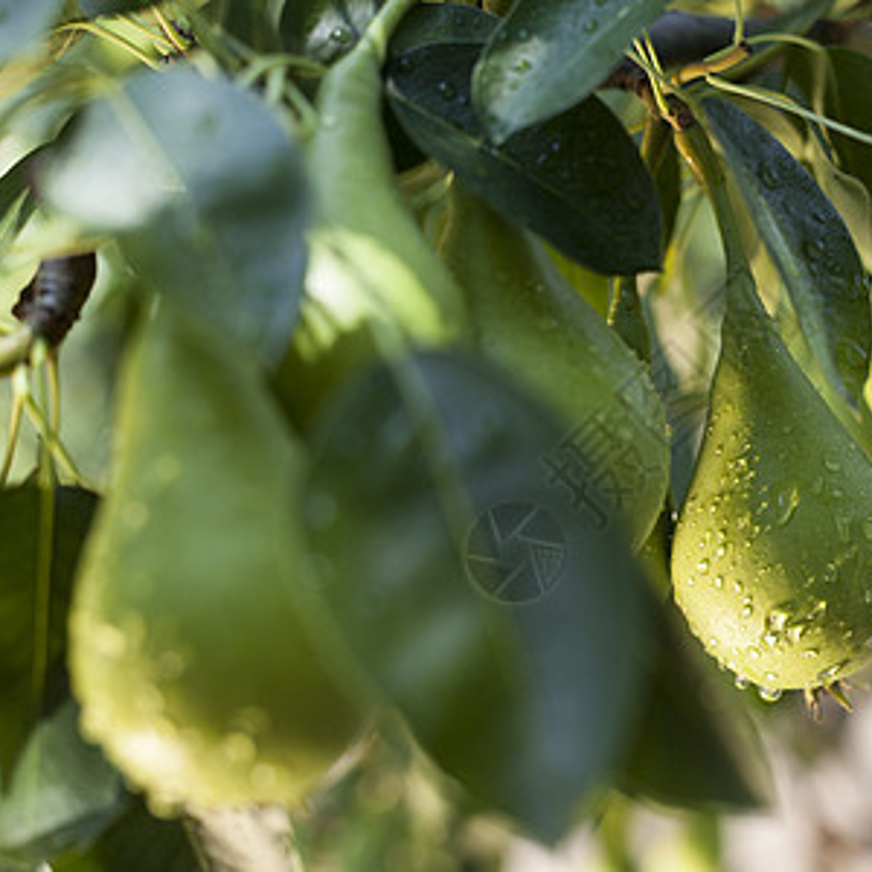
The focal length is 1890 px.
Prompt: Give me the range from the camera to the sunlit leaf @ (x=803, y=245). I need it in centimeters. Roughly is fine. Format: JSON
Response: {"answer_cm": 45}

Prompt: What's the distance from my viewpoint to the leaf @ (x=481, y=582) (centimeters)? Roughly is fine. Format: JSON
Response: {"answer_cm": 31}

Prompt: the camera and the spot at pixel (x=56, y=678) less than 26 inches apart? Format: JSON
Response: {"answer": true}

